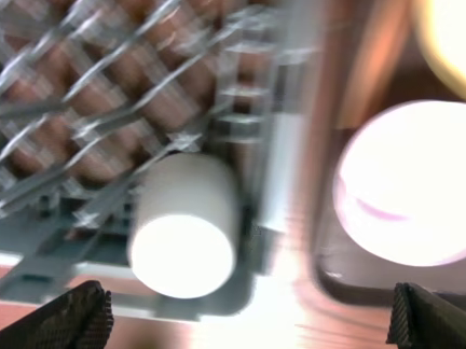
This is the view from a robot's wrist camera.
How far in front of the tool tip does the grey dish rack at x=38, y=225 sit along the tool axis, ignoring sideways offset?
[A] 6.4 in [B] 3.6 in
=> A
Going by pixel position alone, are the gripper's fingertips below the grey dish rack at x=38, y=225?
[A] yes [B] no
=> A
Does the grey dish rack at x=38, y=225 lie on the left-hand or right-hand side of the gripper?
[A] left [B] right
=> A
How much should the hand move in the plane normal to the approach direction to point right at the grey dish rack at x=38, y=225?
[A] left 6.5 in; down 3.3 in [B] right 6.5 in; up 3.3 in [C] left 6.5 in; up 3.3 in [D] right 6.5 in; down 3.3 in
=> A
